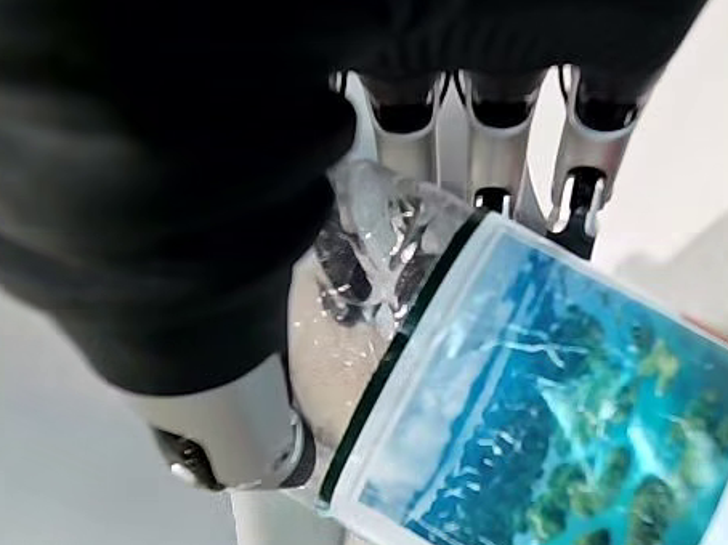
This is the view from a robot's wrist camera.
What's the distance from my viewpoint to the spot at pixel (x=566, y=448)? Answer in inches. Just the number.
3.0

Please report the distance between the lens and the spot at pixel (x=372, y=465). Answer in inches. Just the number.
3.2

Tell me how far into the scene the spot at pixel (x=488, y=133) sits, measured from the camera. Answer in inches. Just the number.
5.3

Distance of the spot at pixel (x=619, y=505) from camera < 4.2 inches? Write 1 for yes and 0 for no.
1

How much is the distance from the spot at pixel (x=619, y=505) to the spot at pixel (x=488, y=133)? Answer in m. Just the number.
0.093

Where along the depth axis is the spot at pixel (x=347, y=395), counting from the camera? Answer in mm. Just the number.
86

